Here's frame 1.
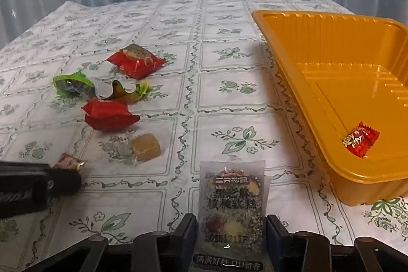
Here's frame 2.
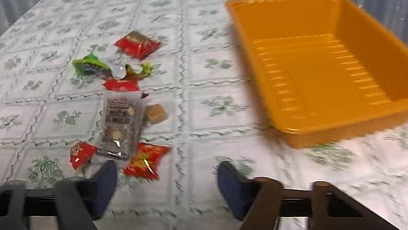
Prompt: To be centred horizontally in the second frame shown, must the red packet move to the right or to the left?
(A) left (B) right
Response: (B)

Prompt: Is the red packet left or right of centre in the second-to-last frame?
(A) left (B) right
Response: (B)

